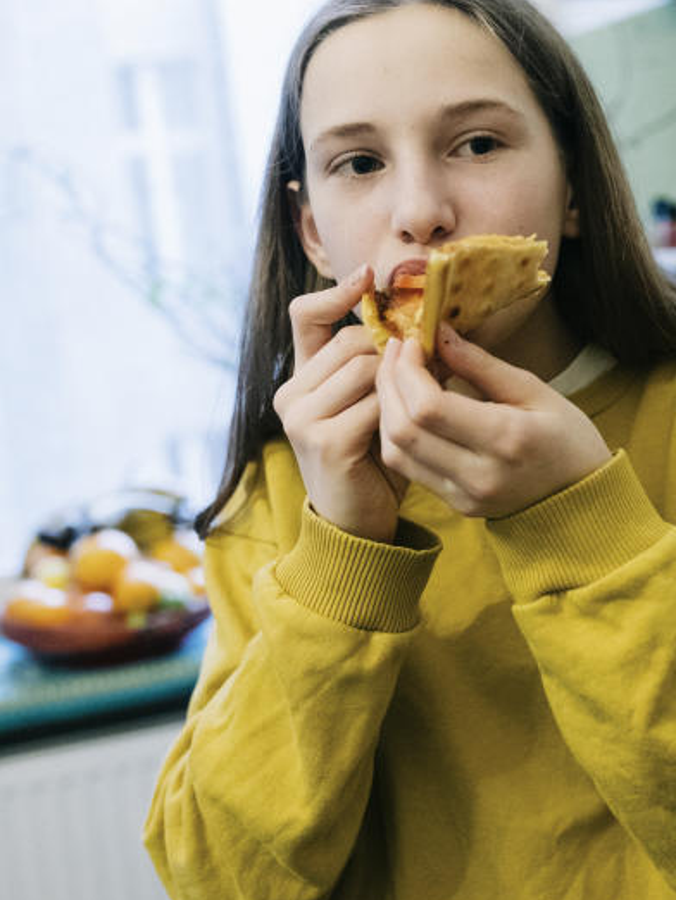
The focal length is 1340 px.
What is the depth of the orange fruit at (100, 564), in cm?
211.5
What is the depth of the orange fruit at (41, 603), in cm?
206.2
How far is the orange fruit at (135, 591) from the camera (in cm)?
206.6
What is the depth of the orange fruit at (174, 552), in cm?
225.2
